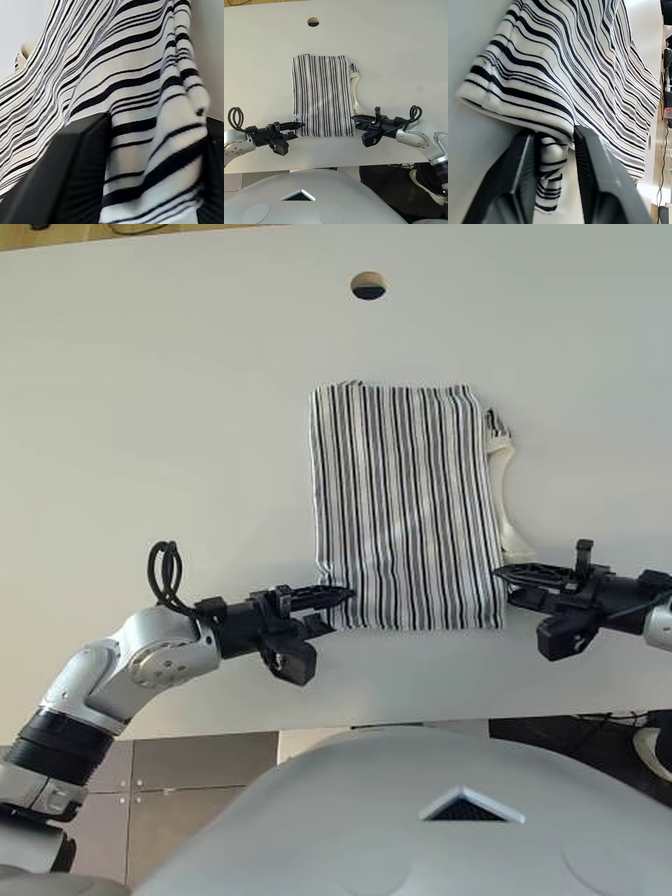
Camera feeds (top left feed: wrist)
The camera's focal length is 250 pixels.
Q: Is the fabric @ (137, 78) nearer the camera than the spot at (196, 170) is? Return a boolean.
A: False
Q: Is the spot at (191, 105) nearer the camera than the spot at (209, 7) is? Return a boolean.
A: True
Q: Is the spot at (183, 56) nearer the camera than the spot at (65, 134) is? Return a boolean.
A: False
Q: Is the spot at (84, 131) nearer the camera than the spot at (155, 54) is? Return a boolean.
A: True
